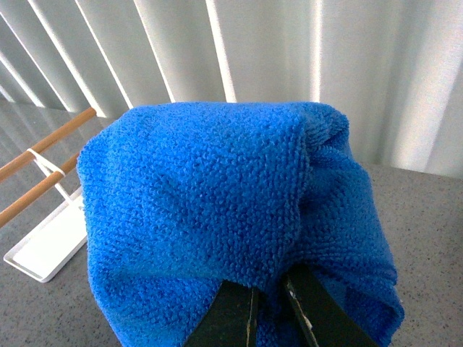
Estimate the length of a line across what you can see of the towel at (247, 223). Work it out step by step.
Physical size ≈ 9.3 cm
Edges: (87, 225), (379, 223)
Apparent size = √((379 - 87)² + (225 - 223)²) = 292 px
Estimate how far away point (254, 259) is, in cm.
7.4
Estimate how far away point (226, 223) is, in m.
0.07
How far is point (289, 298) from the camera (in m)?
0.07
